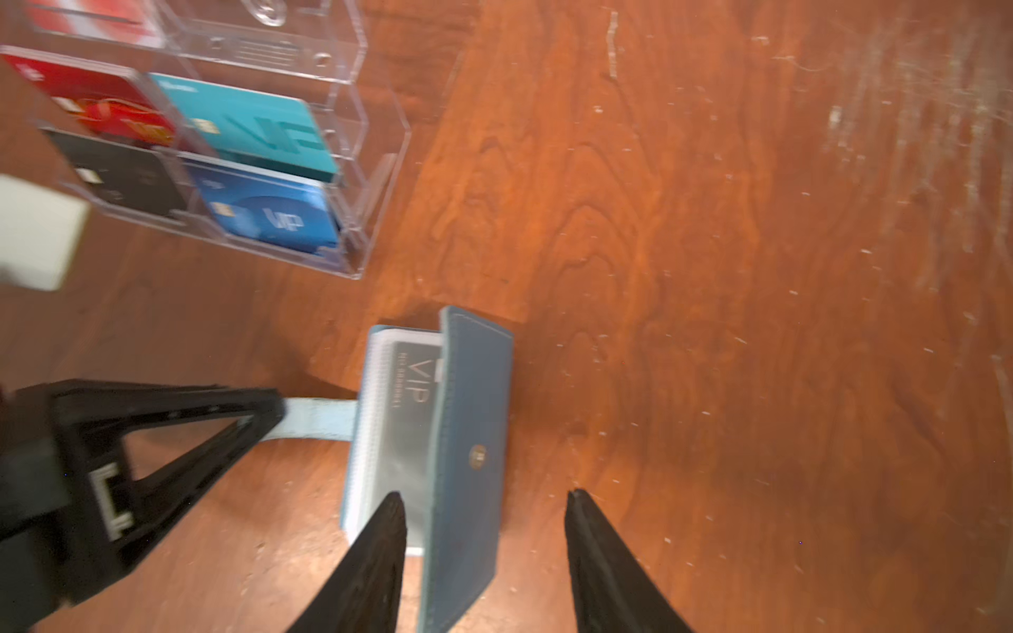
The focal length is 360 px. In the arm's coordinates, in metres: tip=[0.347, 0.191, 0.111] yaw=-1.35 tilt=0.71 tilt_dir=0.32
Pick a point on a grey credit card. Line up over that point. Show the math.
Grey credit card: at (408, 405)
Spot straight below the gripper: (496, 461)
Gap right in the picture: about -0.043 m
Gap up in the picture: about 0.025 m
Picture right, in the arm's axes = (cos(yaw), sin(yaw)) = (cos(-1.35), sin(-1.35)) = (0.219, -0.976)
Picture up, in the arm's axes = (-sin(yaw), cos(yaw)) = (0.976, 0.219)
Move = gap right * picture right + gap up * picture up = -0.043 * (0.219, -0.976) + 0.025 * (0.976, 0.219) = (0.015, 0.047) m
Goal = tip + move = (0.347, 0.191) + (0.015, 0.047) = (0.362, 0.238) m
Distance to move = sqrt(0.015^2 + 0.047^2) = 0.049 m
Lined up before moving (within 0.02 m)? 0.049 >= 0.02, so no
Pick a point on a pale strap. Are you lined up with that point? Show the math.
Pale strap: at (318, 420)
Spot straight below the gripper: (496, 461)
Gap right in the picture: about -0.100 m
Gap up in the picture: about 0.017 m
Picture right, in the arm's axes = (cos(yaw), sin(yaw)) = (cos(-1.35), sin(-1.35)) = (0.219, -0.976)
Picture up, in the arm's axes = (-sin(yaw), cos(yaw)) = (0.976, 0.219)
Move = gap right * picture right + gap up * picture up = -0.100 * (0.219, -0.976) + 0.017 * (0.976, 0.219) = (-0.005, 0.101) m
Goal = tip + move = (0.347, 0.191) + (-0.005, 0.101) = (0.342, 0.292) m
Distance to move = sqrt((-0.005)^2 + 0.101^2) = 0.101 m
Lined up (within 0.02 m)? 0.101 >= 0.02, so no
